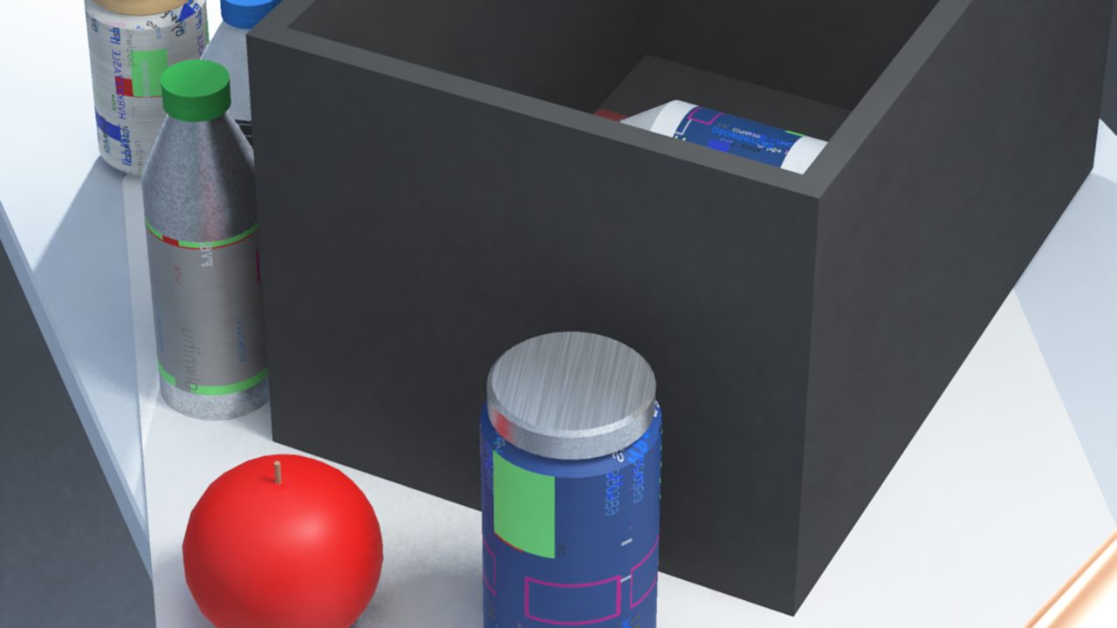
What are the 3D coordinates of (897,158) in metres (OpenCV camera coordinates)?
(0.140, -0.064, 1.360)

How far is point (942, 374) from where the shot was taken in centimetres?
152.5

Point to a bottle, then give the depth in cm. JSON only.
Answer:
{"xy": [204, 250], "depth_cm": 145.8}

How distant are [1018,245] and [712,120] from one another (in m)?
0.16

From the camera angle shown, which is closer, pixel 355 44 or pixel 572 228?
pixel 572 228

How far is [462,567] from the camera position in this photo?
4.715ft

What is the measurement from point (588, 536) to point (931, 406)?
10.60 inches

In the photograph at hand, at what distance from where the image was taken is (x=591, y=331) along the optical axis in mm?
1374

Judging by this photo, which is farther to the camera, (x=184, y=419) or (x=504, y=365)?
(x=184, y=419)

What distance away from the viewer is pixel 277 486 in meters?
1.36

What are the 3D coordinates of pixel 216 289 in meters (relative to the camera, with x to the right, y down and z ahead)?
(-0.153, -0.011, 1.472)

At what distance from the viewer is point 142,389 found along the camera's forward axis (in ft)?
5.04

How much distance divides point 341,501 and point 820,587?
21.7 centimetres

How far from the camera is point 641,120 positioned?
1617 mm

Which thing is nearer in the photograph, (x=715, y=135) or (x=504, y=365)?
(x=504, y=365)

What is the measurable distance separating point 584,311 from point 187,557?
19.4cm

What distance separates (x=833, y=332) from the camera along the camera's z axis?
4.420ft

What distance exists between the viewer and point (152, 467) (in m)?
1.49
